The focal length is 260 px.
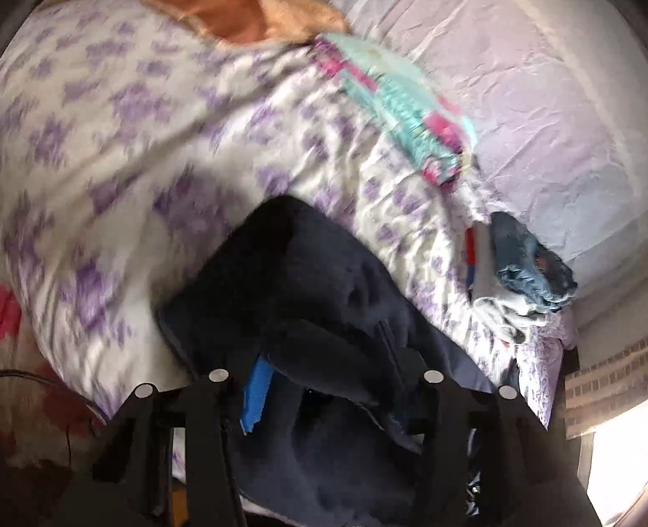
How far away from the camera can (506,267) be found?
361mm

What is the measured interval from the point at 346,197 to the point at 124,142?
0.233 meters

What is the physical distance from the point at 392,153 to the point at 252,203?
0.319 m

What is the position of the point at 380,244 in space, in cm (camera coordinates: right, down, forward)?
(6.4, -2.2, 28.8)

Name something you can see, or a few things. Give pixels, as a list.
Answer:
- orange pillow (243, 18)
- purple-flowered sheet (118, 134)

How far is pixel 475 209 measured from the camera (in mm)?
652

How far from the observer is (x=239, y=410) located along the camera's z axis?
0.066 metres

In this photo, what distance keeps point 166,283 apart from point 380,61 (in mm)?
567

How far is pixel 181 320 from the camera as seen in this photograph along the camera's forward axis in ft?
0.417

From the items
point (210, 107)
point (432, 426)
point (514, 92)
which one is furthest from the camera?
point (514, 92)

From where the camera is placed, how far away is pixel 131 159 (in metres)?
0.143

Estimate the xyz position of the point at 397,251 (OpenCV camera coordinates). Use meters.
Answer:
(0.089, -0.014, 0.303)

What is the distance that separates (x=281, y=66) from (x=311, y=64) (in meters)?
0.114

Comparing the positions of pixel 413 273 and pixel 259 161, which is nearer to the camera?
pixel 259 161

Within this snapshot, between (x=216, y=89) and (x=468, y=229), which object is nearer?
(x=216, y=89)

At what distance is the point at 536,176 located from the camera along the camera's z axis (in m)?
0.626

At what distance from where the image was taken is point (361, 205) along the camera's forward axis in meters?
0.298

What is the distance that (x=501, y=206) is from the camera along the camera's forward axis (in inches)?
28.15
